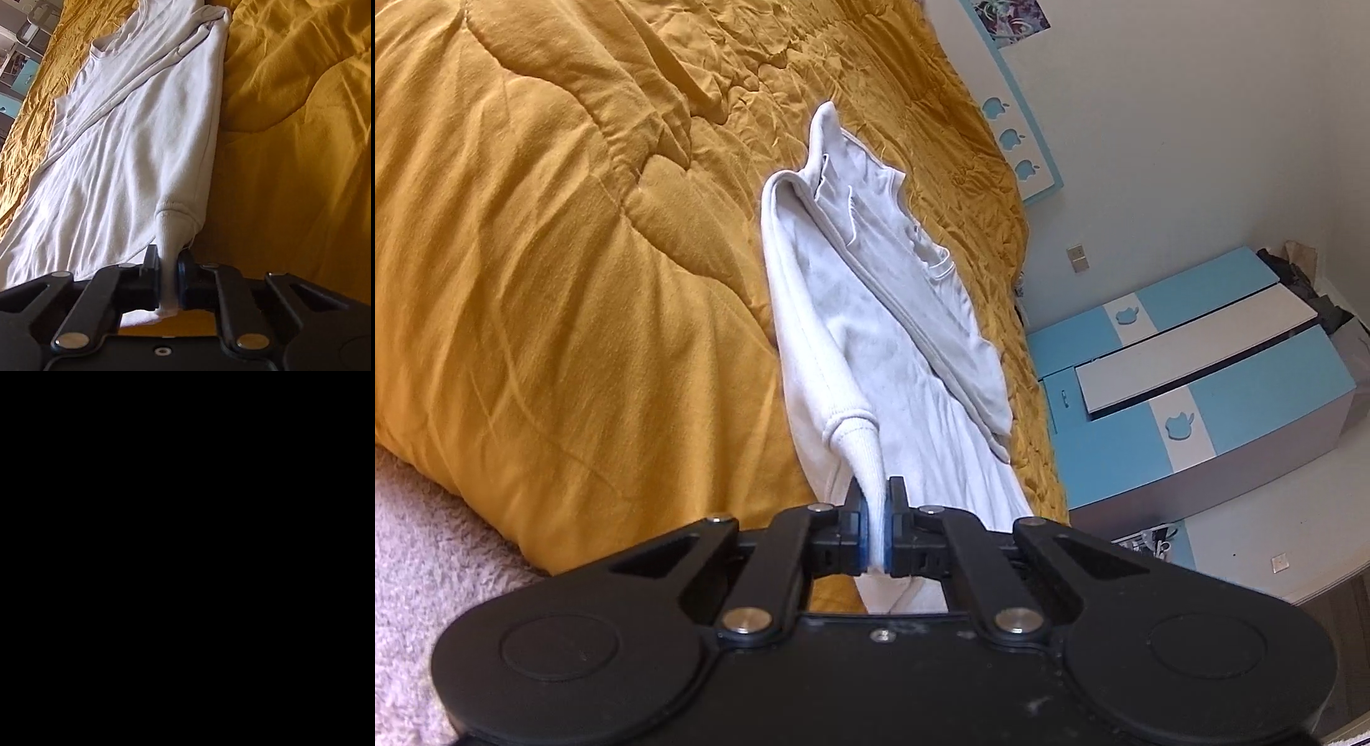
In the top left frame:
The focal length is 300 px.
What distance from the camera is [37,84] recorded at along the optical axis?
3.790 feet

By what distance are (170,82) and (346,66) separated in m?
0.20

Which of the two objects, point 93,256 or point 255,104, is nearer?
point 255,104

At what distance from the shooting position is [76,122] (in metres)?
0.54

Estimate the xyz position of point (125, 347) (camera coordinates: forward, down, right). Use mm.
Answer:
(56, 33, -12)

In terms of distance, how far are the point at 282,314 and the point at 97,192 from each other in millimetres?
263

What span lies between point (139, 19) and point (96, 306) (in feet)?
2.02

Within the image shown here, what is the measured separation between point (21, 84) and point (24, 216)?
6.692 feet

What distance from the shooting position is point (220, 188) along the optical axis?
0.598ft

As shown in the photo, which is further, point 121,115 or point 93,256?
point 121,115

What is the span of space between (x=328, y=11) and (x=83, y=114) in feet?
1.53

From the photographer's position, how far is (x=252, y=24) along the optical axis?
0.25 meters

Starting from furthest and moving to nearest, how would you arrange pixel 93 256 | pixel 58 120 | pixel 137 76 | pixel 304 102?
pixel 58 120, pixel 137 76, pixel 93 256, pixel 304 102

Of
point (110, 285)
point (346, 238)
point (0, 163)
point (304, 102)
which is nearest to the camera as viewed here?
point (110, 285)

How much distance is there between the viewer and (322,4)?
183 millimetres

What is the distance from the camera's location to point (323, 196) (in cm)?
13.3

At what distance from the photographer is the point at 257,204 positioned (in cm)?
16.0

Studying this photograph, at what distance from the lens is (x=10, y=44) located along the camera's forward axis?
75.28 inches

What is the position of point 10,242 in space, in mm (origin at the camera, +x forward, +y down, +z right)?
(457, 100, -299)

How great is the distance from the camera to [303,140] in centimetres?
15.3

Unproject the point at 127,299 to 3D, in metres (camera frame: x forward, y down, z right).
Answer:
(0.090, 0.036, -0.018)

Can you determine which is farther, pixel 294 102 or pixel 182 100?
pixel 182 100

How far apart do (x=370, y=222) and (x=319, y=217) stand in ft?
0.09
